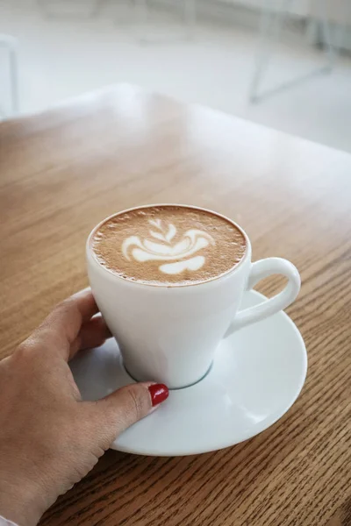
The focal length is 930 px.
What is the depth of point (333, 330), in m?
0.60
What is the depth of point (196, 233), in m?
0.55
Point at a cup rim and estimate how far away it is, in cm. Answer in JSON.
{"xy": [168, 285], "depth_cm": 49.6}
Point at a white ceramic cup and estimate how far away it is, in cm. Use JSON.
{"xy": [183, 314], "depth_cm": 49.9}
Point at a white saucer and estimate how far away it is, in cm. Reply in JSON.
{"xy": [218, 396], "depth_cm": 53.4}
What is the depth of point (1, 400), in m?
0.49
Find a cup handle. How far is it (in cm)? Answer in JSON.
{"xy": [270, 302], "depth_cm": 54.4}
